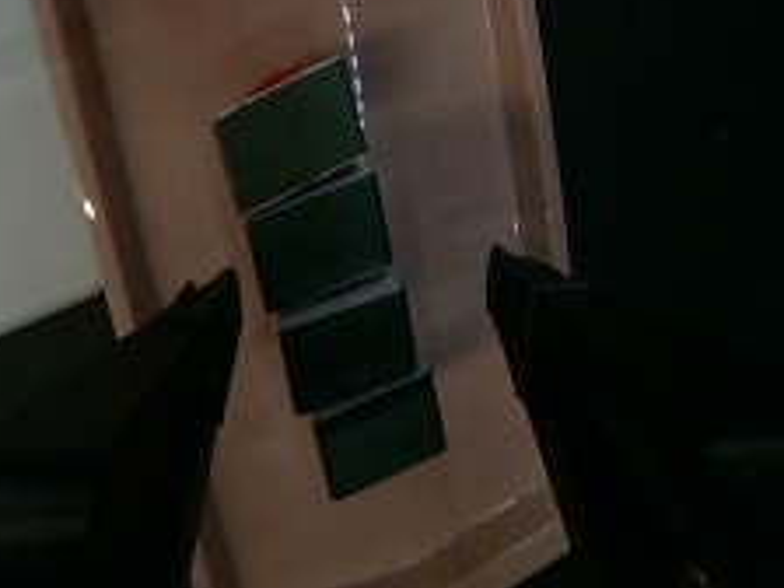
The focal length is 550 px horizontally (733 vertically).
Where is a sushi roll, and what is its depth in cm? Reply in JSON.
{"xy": [337, 274], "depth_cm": 15.8}
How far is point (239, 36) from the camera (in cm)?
17.4
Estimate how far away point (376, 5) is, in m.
0.179
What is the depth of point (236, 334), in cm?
14.4
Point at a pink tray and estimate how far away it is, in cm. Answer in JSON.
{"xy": [148, 22], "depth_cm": 17.0}
